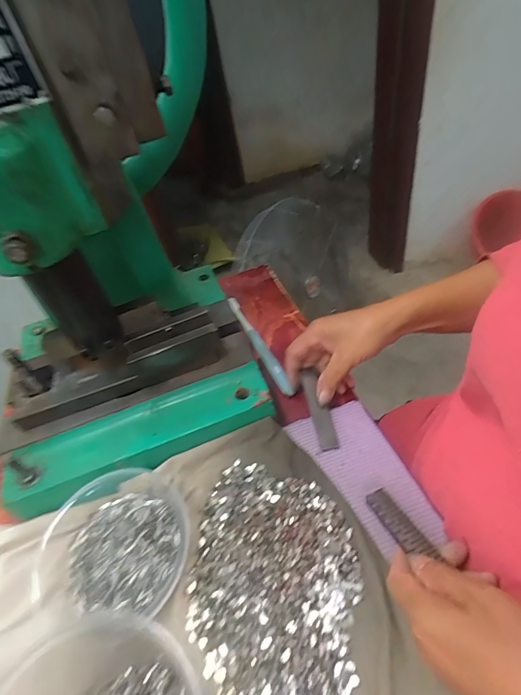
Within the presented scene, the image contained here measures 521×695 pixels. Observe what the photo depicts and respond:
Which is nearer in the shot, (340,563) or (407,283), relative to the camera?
(340,563)

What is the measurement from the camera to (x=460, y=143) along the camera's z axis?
1.351m

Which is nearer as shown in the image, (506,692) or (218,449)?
(506,692)

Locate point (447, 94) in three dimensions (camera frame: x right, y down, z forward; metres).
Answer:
(0.591, -0.799, 1.206)

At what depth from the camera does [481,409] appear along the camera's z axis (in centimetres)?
28.7

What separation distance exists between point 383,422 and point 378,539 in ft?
0.679

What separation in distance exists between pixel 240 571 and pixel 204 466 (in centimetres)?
9.9

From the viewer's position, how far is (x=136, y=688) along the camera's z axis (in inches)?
10.41

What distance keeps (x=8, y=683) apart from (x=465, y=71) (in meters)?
1.629

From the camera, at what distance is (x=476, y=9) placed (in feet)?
3.484

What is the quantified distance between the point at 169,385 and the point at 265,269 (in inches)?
11.46

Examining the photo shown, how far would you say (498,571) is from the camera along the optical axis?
9.96 inches

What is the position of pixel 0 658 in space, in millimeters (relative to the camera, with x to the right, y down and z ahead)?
(-200, 240, 295)

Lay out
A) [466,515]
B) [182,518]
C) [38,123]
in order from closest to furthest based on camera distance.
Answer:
[38,123] < [466,515] < [182,518]

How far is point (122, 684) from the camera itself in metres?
0.268

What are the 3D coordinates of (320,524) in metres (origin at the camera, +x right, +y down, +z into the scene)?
(0.050, 0.146, 0.315)

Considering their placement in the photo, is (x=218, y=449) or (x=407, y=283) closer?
(x=218, y=449)

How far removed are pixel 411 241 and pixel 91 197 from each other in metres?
1.600

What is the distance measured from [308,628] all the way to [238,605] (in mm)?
52

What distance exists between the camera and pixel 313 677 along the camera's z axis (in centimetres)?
25.2

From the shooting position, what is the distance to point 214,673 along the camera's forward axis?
26.3cm

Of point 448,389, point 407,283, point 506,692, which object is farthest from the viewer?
point 407,283

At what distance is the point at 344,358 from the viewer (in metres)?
0.392
